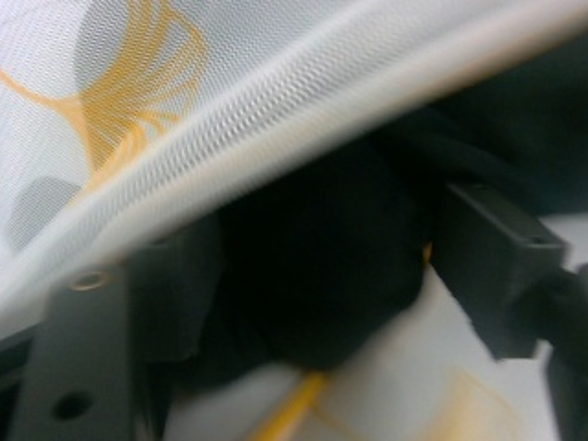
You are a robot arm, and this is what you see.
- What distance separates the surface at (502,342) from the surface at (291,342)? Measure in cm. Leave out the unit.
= 5.6
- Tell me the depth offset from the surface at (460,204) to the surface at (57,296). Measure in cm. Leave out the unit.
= -2.2
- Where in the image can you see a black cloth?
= (329,248)
